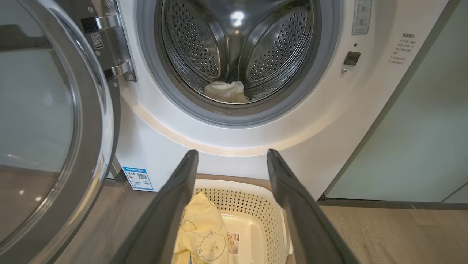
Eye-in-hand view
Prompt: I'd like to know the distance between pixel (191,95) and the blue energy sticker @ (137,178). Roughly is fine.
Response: 338 mm

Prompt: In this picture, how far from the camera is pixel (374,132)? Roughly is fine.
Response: 382 mm

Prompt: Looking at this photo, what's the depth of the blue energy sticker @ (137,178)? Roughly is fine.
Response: 549 mm

